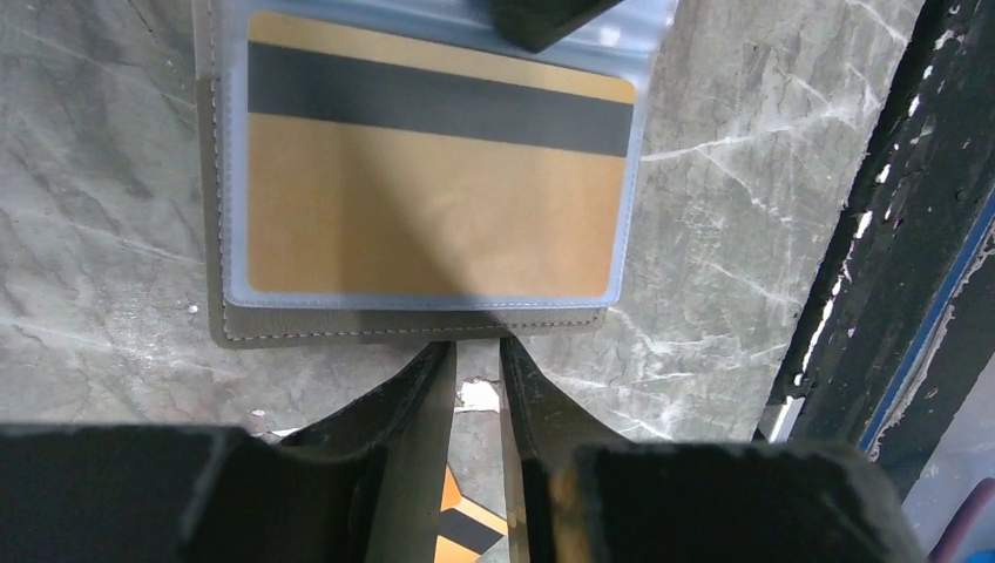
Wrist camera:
Prompt: Quick check: the gold-orange credit card at pixel 437,151 wider than 20 millimeters? Format: JSON
Response: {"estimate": true}

Prompt: What is the real-world size of the gold-orange credit card at pixel 437,151 at its longest, in millimeters? Format: JSON
Response: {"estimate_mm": 83}

